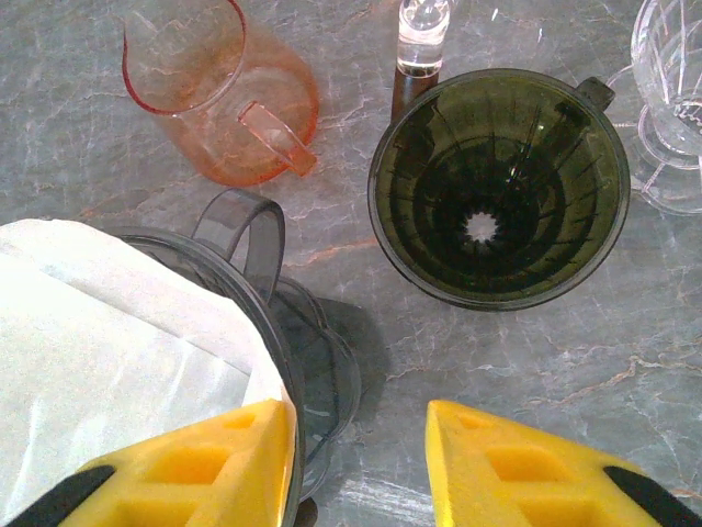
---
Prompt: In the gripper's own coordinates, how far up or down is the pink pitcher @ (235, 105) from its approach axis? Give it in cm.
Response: 4.7 cm up.

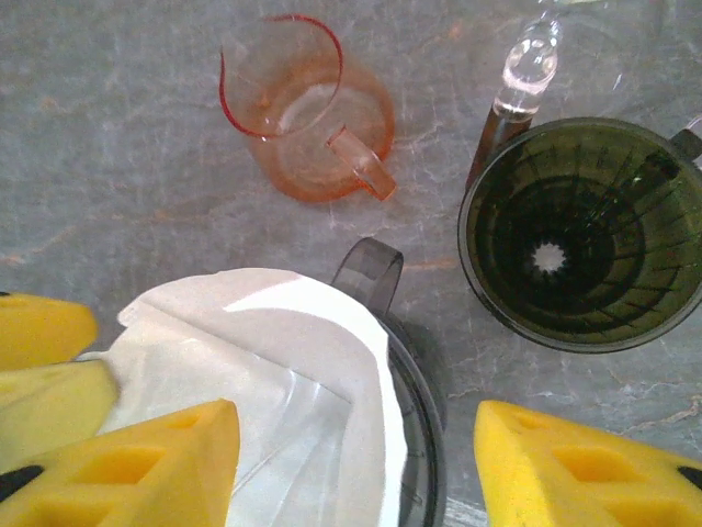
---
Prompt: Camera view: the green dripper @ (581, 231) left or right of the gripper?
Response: Right.

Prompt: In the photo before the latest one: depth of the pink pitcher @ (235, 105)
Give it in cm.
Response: About 22.5 cm.

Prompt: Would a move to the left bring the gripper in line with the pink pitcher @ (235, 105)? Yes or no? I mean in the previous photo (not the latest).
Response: Yes.

